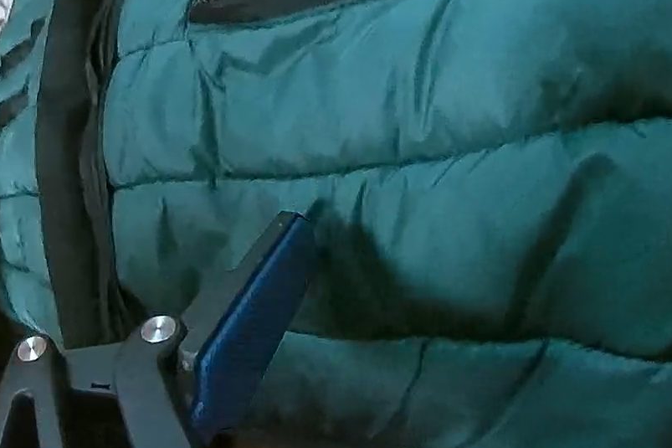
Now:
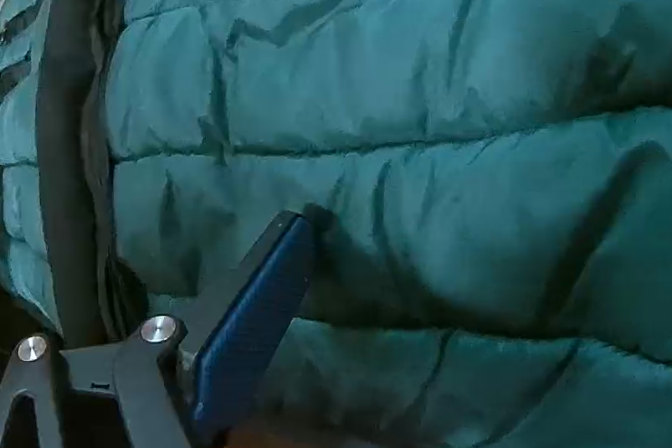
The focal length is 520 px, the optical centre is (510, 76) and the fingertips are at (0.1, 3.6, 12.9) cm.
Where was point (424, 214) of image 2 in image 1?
[398, 228]
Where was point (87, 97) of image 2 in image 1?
[84, 128]
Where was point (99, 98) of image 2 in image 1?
[96, 129]
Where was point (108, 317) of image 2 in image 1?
[111, 336]
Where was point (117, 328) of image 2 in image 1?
[119, 338]
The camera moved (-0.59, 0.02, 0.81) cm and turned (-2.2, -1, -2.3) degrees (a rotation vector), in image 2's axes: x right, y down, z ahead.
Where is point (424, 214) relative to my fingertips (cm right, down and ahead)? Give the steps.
In image 1: (398, 228)
Lens distortion: too large to triangulate
Depth by eye ~ 9.8 cm
Right of the camera = (x - centre x) * depth / focal length = (424 - 510) * 9.8 / 520 = -1.6 cm
Down from the camera = (y - centre y) * depth / focal length = (214 - 76) * 9.8 / 520 = 2.6 cm
From the fingertips = (right, down, depth) - fingertips = (-1.6, 2.6, 9.8) - (0.1, 3.6, 12.9) = (-1.7, -1.0, -3.1) cm
Between the fingers? maybe
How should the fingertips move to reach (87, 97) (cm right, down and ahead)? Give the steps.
In image 1: (84, 128)
Lens distortion: too large to triangulate
Depth by eye ~ 15.9 cm
Right of the camera ~ -17.2 cm
Down from the camera ~ 0.9 cm
From the fingertips = (right, down, depth) - fingertips = (-17.2, 0.9, 15.9) - (0.1, 3.6, 12.9) = (-17.3, -2.7, 3.0) cm
Between the fingers? no
